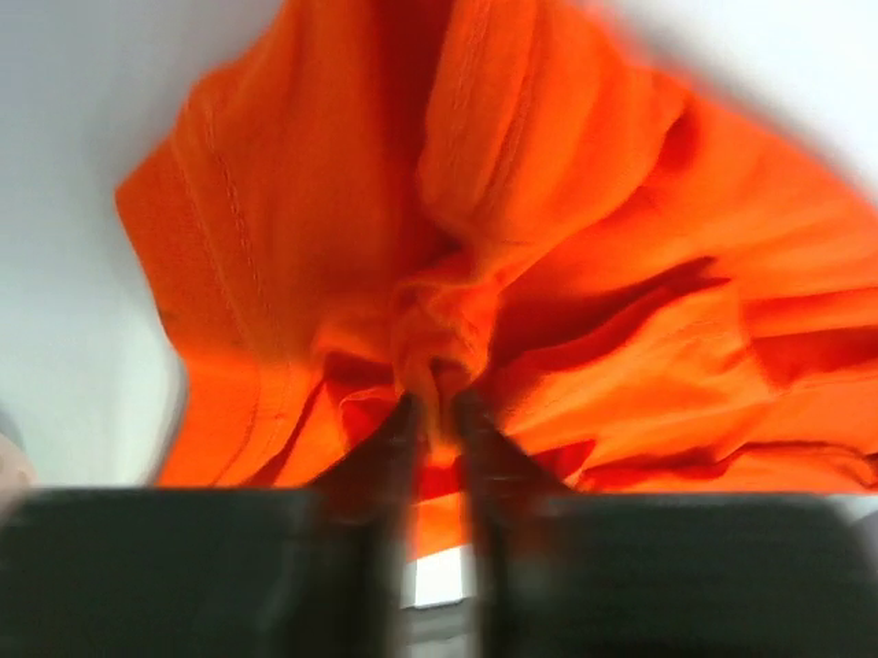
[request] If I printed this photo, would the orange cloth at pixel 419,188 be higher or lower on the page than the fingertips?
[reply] Higher
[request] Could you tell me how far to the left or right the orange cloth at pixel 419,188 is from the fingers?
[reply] Left: 3 millimetres
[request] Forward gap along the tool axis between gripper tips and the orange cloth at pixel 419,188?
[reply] 9 millimetres
